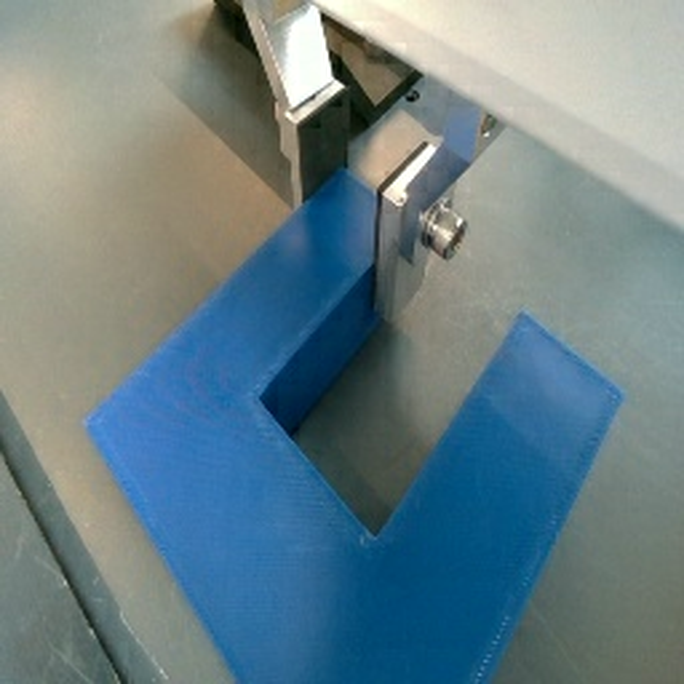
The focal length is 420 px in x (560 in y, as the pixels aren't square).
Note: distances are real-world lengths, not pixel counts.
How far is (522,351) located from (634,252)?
3.52 inches

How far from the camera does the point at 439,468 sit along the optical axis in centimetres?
10.6

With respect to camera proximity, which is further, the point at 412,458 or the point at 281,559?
the point at 412,458

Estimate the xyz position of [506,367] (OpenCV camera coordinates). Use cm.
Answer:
(4.8, 0.5, 11.7)

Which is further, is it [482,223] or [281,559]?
[482,223]

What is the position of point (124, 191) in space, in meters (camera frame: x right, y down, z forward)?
(-0.092, -0.049, 0.181)

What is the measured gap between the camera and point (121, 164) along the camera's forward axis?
18.7 cm

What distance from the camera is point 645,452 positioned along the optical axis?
136 millimetres

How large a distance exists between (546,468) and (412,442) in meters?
0.043

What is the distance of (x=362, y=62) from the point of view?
206 mm

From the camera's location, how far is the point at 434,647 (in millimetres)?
88

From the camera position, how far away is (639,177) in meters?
0.058

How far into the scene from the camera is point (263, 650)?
0.089 meters

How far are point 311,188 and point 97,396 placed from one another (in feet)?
0.304

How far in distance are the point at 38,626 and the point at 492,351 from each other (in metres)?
0.149

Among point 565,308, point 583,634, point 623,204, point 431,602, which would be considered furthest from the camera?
point 623,204

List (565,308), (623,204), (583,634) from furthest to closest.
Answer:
1. (623,204)
2. (565,308)
3. (583,634)

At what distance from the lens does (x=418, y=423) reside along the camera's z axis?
0.459 ft

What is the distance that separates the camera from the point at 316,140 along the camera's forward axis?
0.459 feet

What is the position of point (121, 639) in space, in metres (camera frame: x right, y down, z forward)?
(-0.059, 0.062, 0.115)

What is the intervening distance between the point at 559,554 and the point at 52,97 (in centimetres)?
26.3

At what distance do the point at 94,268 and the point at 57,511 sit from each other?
0.072m

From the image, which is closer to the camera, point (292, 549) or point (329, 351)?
point (292, 549)
